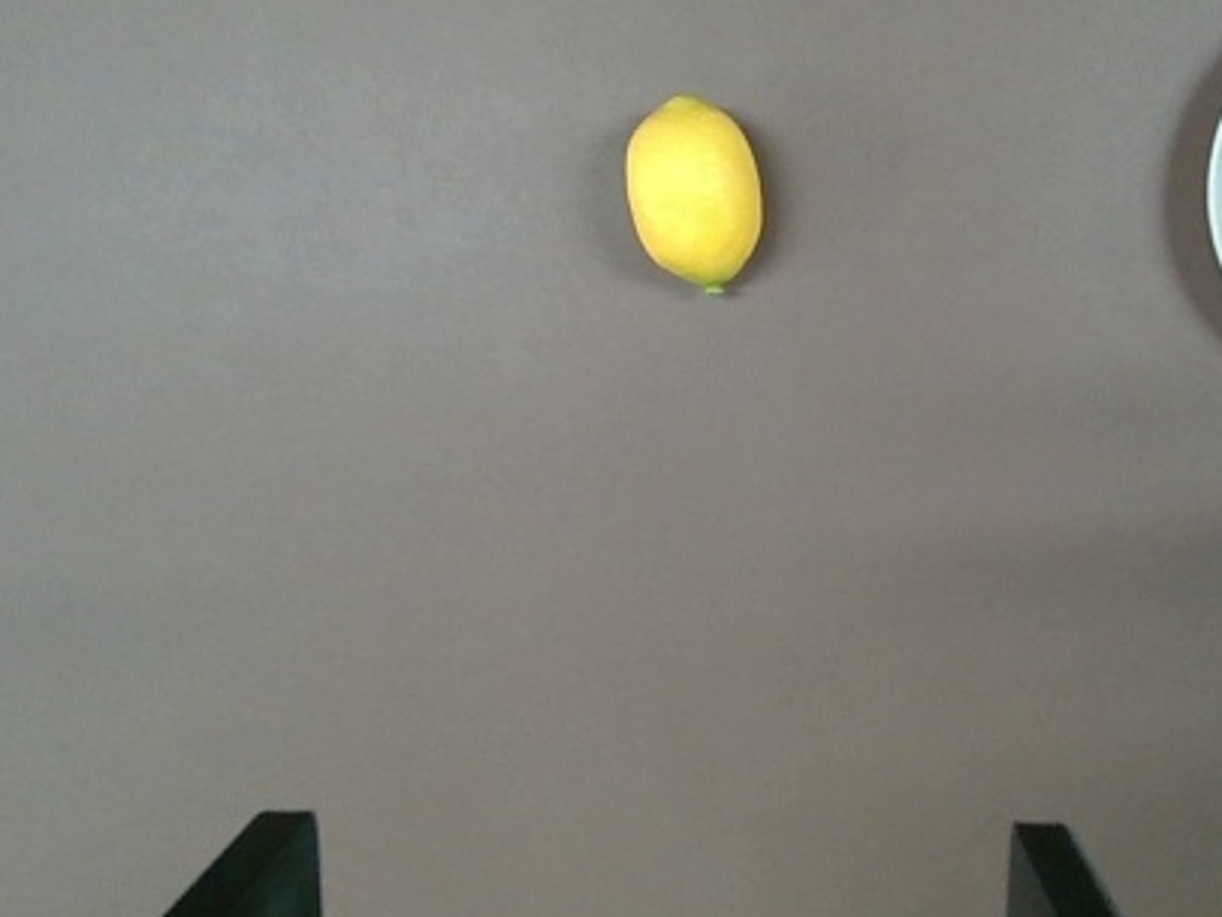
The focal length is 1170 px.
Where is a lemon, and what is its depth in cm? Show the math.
Pixel: (686, 167)
Edges: (682, 94), (706, 292)
Span in the image = √((706 − 682)² + (292 − 94)²) = 199 px
Real span ≈ 9.2 cm
Distance = focal length × real span / span in the image = 1170 × 9.2 / 199 = 54.1 cm
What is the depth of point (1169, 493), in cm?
60.9
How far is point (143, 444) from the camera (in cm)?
61.1
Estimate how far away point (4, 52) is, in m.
0.583
